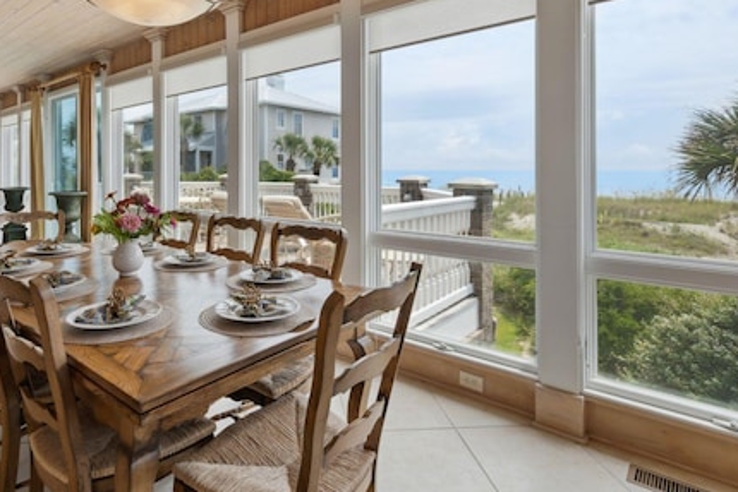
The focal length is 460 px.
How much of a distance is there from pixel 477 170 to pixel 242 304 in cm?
181

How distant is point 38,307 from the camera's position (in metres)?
1.00

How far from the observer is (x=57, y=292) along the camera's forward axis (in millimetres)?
1647

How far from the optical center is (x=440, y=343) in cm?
296

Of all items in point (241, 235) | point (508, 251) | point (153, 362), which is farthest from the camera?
point (241, 235)

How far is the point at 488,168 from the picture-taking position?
9.11 feet

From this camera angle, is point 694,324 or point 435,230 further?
point 435,230

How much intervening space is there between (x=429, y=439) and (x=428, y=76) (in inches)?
82.4

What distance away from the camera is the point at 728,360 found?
2277mm

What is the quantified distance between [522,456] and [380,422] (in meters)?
1.20

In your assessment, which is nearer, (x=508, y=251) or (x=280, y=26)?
(x=508, y=251)

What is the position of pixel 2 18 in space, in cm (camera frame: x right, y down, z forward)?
(-339, -211, 362)

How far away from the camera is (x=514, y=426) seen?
253 cm

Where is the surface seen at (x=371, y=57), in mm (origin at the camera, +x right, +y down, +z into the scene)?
(6, -1277, 2980)

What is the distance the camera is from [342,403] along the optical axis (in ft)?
8.79

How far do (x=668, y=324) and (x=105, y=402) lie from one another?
2.39m

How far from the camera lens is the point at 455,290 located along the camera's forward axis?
3.08 metres

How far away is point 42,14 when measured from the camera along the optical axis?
3.57 metres

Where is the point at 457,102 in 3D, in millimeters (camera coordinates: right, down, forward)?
(530, -905, 2846)

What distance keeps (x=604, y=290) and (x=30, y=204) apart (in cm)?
721

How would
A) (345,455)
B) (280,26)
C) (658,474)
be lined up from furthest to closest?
(280,26), (658,474), (345,455)

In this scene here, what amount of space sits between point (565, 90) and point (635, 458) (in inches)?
67.3

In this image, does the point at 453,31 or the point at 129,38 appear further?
the point at 129,38
